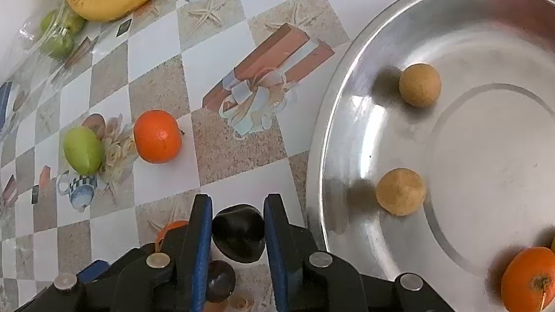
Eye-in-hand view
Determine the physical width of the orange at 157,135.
1.4in
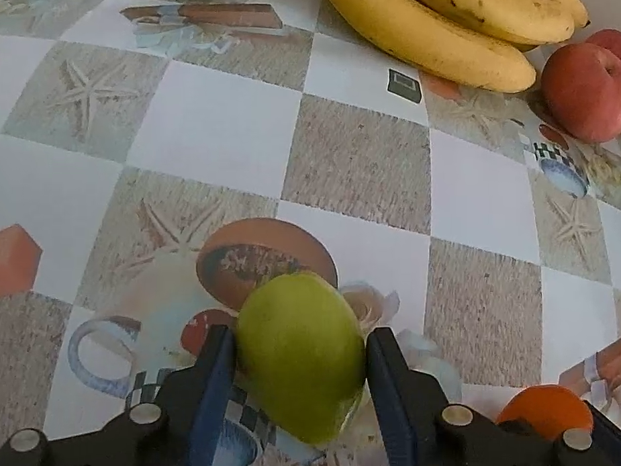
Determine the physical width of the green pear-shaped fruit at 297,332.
1.4in
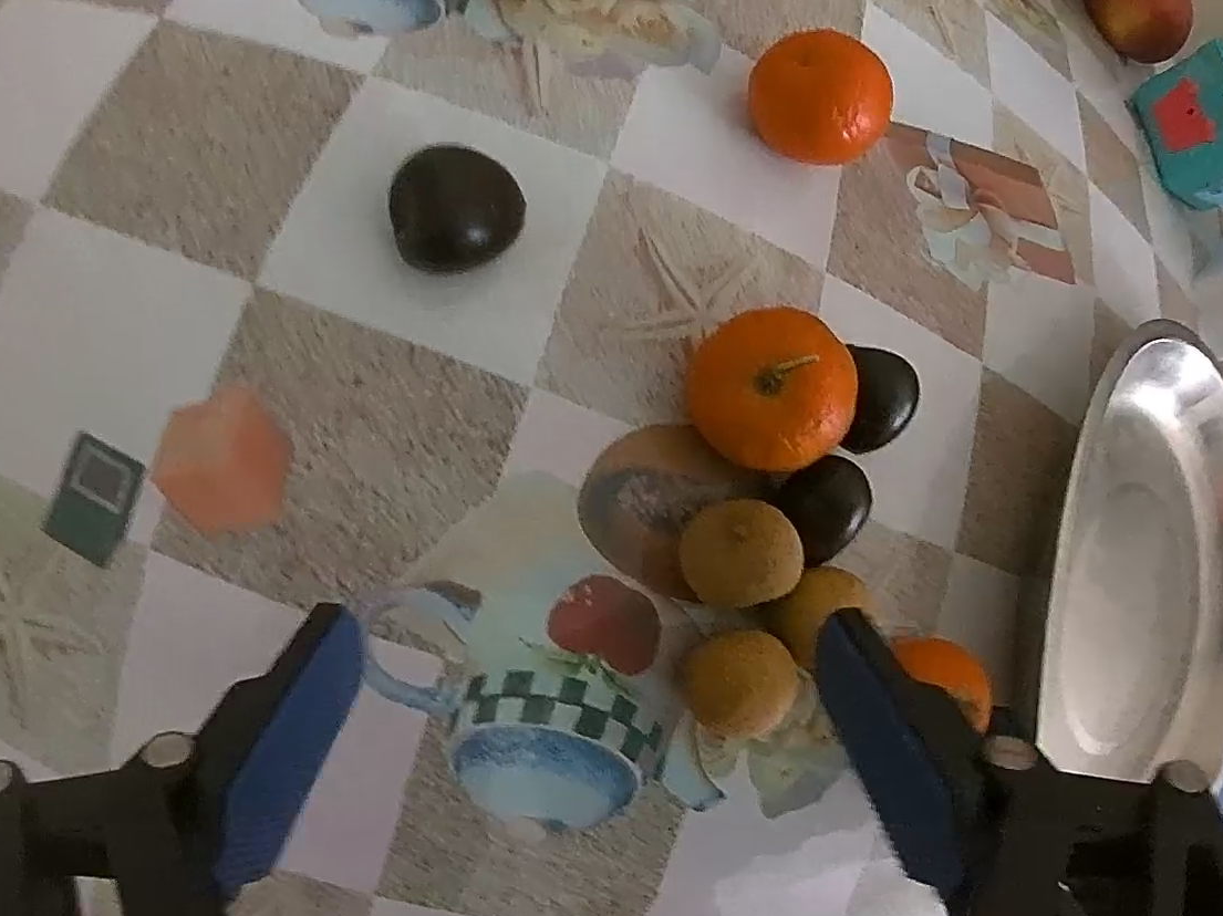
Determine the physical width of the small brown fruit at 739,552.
1.0in
